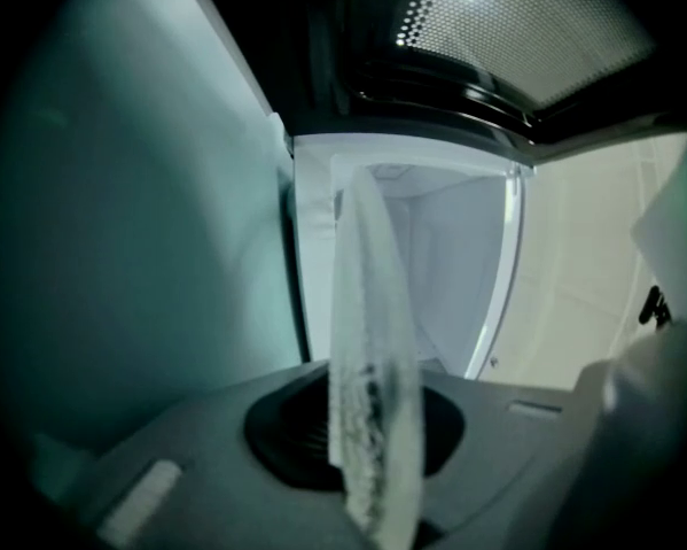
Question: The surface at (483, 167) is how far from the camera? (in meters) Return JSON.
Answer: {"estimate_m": 0.122}

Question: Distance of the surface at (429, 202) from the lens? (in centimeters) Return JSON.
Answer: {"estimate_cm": 28.4}

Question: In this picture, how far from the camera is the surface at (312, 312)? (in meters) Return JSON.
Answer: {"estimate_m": 0.167}

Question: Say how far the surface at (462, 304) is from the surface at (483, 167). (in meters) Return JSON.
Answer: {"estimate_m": 0.166}

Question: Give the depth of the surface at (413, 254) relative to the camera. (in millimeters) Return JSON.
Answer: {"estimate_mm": 367}

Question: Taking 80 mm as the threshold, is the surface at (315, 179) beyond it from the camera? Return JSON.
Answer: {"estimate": true}

